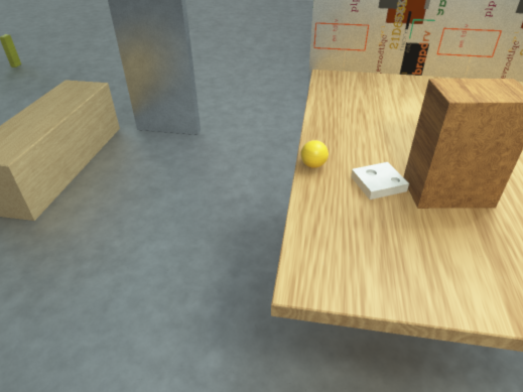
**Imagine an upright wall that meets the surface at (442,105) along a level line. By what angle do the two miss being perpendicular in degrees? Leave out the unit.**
90

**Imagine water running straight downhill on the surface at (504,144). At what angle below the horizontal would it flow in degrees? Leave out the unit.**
90

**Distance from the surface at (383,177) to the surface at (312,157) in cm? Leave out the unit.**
14.2

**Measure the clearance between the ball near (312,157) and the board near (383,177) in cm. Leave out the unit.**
5.5

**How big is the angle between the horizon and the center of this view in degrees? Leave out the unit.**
40

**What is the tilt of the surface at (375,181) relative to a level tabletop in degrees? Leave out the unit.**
0

